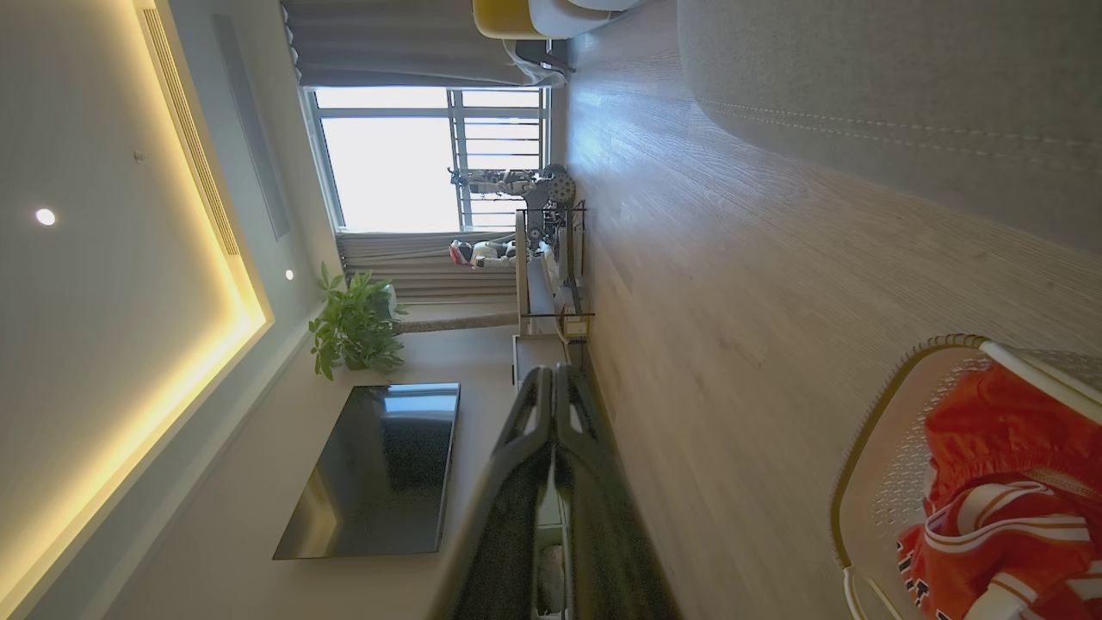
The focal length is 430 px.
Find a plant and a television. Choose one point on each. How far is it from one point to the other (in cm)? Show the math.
Plant: pixel (353, 328), depth ≈ 336.1 cm
Television: pixel (380, 470), depth ≈ 239.9 cm
Offset in the image plane ≈ 95.8 cm
Depth offset = 336.1 - 239.9 = 96.2 cm
Distance = √(offset in the image plane² + depth offset²) = √(95.8² + 96.2²) = 135.8 cm
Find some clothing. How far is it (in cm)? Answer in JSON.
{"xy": [999, 482], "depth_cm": 35.1}
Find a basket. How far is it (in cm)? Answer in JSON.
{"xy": [878, 455], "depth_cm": 40.8}
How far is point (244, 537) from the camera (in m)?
2.224
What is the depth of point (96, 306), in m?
2.229
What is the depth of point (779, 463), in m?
0.792
